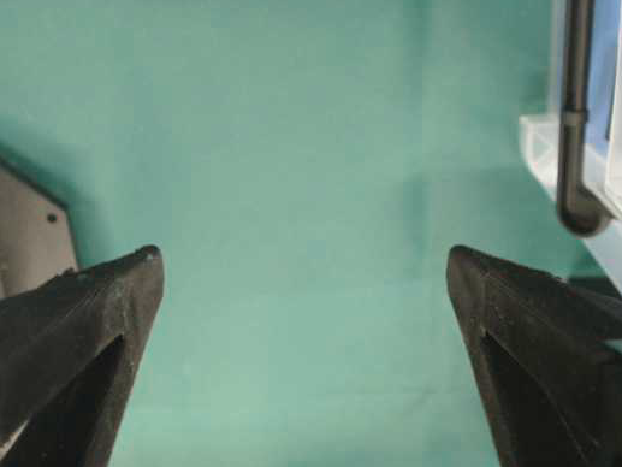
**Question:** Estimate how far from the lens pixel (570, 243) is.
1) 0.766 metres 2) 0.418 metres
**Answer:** 2) 0.418 metres

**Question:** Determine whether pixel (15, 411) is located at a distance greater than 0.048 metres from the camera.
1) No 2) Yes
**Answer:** 2) Yes

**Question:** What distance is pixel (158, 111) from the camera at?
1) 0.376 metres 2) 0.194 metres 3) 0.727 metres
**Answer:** 1) 0.376 metres

